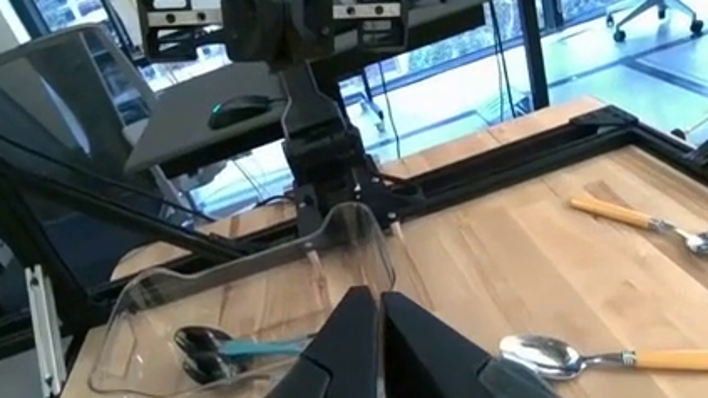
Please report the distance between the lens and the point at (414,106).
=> Looks like 3277 mm.
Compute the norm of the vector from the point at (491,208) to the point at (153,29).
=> 425 mm or so.
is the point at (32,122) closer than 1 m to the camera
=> No.
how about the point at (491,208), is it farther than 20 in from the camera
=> Yes.
